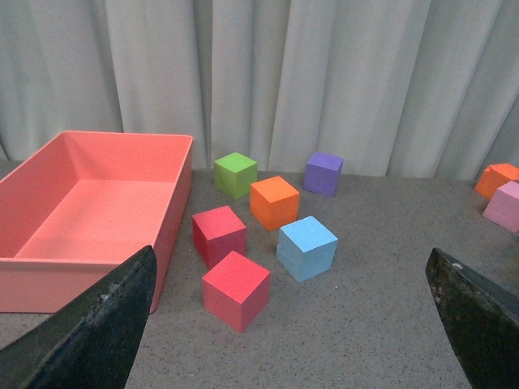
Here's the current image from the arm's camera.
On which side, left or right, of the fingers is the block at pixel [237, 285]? Left, as far as I can tell.
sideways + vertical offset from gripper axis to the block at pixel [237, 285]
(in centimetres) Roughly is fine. Shift 3 cm to the left and 20 cm down.
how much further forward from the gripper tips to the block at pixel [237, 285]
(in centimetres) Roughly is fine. About 19 cm.
